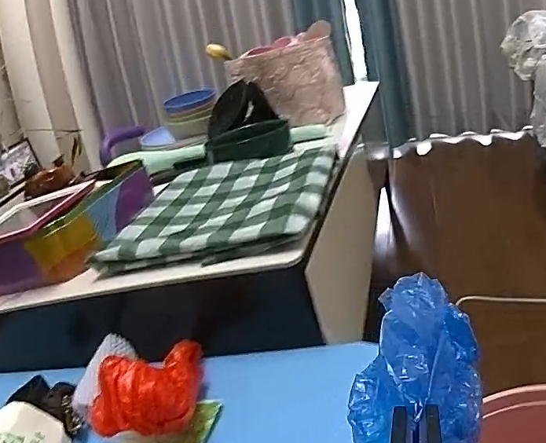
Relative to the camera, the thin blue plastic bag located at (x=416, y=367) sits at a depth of 13.0 cm.
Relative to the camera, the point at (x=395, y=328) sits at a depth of 14.3 cm.
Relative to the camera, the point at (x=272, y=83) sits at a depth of 94.1 cm.
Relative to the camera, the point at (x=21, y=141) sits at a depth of 193.9 cm.
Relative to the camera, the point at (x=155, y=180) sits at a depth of 86.8 cm.
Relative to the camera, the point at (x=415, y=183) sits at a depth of 170.8 cm.
